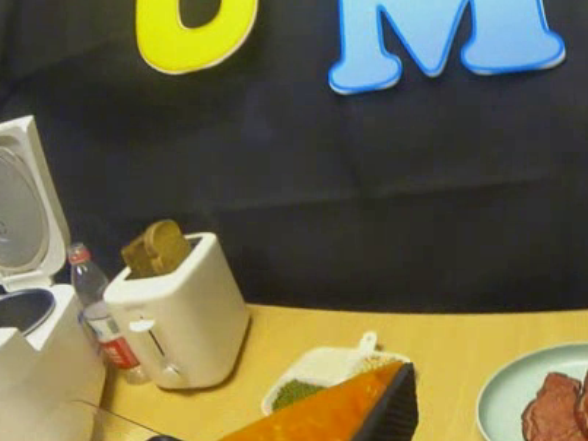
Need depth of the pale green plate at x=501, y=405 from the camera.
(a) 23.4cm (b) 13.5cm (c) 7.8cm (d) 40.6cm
d
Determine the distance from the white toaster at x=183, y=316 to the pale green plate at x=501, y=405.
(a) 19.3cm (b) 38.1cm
b
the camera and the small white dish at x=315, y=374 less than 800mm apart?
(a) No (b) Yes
b
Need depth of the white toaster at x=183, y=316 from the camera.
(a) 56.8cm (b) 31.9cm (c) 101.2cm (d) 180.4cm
a
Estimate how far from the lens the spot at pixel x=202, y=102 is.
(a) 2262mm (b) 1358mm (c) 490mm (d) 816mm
d
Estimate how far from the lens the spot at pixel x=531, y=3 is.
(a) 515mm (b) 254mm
a
